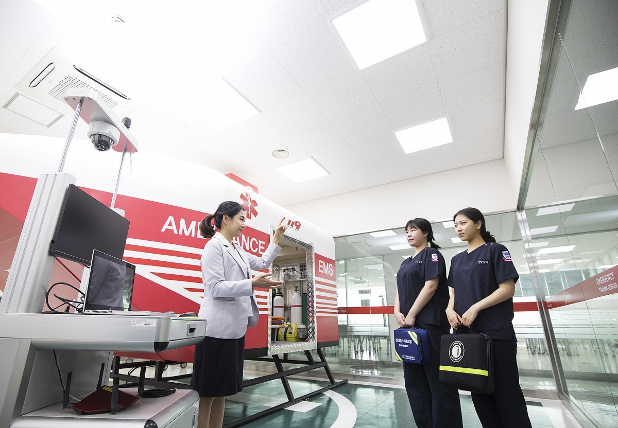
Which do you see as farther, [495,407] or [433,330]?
[433,330]

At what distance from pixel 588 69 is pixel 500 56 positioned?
1.96 meters

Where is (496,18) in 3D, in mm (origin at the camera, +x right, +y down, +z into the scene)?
(1619, -1690, 2787)

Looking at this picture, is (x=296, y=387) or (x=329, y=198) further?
(x=329, y=198)

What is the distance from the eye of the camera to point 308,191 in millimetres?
6176

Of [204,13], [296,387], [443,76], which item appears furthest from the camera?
[296,387]

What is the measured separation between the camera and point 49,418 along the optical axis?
3.01 feet

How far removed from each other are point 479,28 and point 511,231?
298 centimetres

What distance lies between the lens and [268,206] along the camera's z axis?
140 inches

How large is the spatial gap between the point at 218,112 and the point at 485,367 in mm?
3641

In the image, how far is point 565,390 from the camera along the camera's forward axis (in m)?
3.54

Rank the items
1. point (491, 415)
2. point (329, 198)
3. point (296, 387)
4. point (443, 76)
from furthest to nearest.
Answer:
point (329, 198), point (296, 387), point (443, 76), point (491, 415)

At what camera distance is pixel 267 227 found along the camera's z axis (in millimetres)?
3463

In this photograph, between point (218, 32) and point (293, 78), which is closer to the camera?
point (218, 32)

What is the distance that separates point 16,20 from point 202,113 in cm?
173

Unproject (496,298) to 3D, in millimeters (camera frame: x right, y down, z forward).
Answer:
(1000, 451, 1722)

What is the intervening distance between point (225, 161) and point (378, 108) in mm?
2504

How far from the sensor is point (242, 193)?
3.15 metres

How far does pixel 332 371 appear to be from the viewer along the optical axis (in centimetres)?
521

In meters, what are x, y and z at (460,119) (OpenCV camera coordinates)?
(1.93, -1.22, 4.13)

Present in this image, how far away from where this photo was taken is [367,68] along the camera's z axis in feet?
10.8

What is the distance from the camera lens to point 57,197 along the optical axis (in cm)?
114

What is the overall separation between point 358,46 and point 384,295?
3.81m
